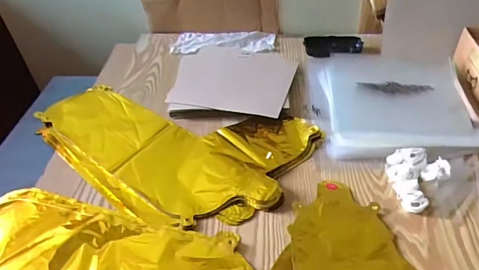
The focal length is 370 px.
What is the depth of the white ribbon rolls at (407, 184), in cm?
48.5
